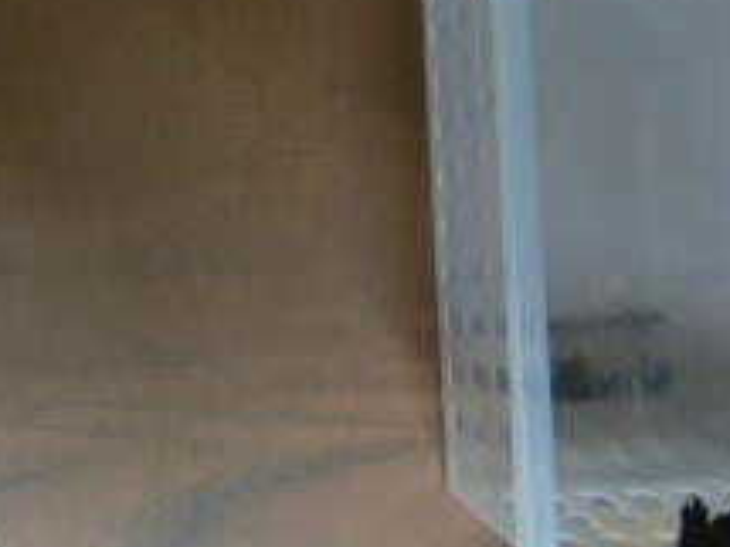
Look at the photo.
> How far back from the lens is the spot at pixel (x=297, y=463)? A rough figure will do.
About 0.32 metres
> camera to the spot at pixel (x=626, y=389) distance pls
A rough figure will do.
About 0.34 metres
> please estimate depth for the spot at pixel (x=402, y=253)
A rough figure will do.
About 0.33 metres
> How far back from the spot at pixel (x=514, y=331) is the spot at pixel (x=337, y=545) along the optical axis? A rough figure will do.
About 0.07 metres
